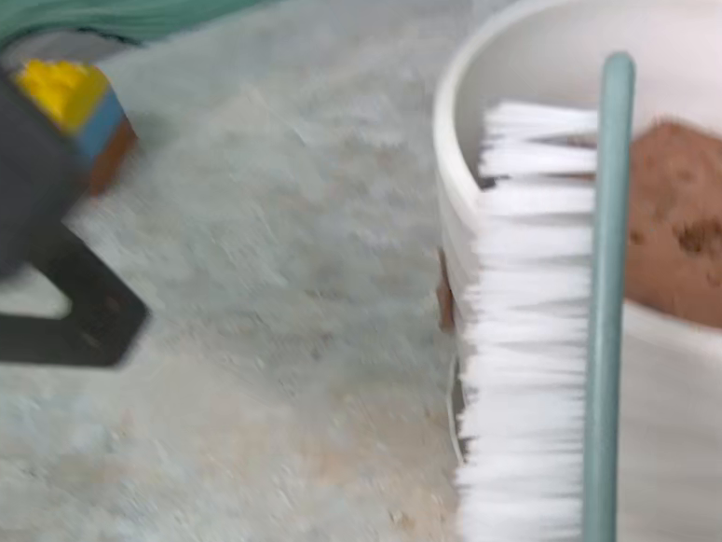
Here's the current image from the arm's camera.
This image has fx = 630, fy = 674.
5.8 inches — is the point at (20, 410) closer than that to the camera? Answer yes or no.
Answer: No
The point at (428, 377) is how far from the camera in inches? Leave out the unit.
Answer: 12.8
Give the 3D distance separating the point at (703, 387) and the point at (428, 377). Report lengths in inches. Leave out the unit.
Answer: 7.3
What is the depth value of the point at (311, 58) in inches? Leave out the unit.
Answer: 19.5
